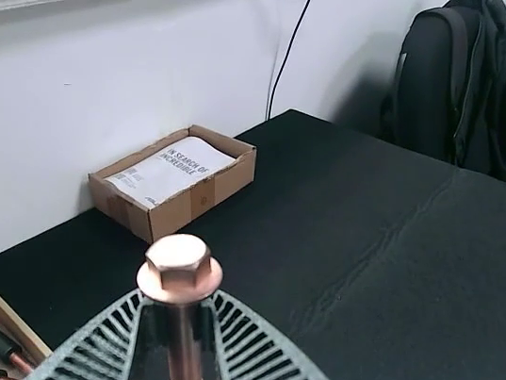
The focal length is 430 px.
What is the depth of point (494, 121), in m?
0.945
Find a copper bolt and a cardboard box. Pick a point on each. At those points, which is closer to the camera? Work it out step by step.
Copper bolt: at (181, 273), depth ≈ 11.2 cm
Cardboard box: at (152, 223), depth ≈ 44.0 cm
Comparison: 11.2 < 44.0
Closer to the camera: copper bolt
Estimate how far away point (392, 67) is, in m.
1.034
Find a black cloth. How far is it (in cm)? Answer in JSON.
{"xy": [378, 252], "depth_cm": 48.3}
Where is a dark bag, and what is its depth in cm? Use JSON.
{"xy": [453, 107], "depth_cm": 84.2}
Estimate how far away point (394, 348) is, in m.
0.383
